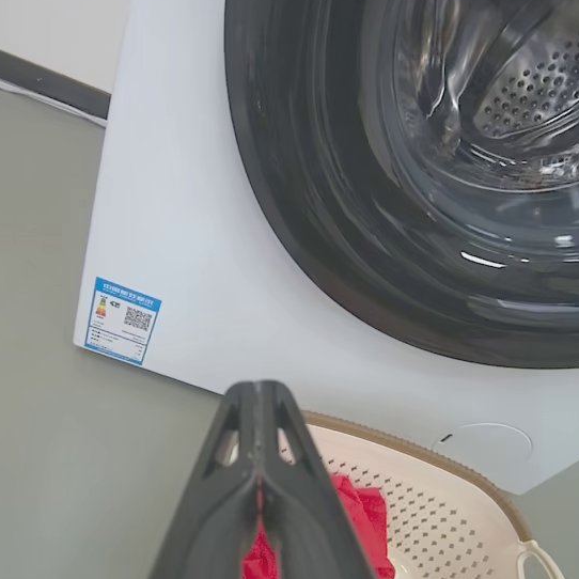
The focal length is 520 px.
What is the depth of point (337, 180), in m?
0.379
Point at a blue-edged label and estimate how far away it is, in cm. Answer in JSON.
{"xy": [122, 319], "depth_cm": 53.0}
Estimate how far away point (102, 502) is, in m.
0.491
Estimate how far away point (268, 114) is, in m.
0.343
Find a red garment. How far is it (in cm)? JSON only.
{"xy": [364, 503], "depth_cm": 51.4}
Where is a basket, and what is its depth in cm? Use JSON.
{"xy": [459, 538], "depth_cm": 50.9}
